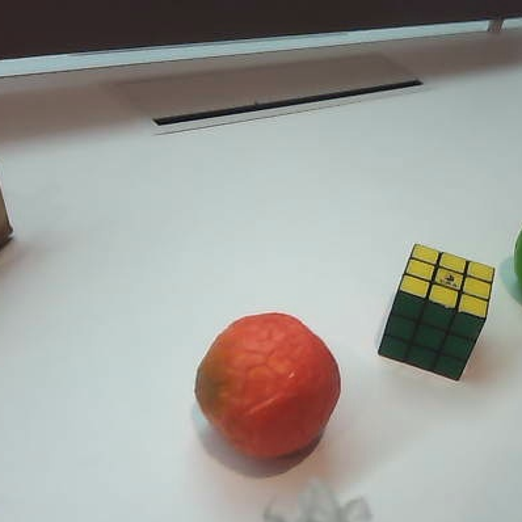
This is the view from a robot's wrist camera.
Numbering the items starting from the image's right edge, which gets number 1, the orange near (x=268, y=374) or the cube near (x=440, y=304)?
the cube

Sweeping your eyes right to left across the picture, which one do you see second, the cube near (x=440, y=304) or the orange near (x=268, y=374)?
the orange

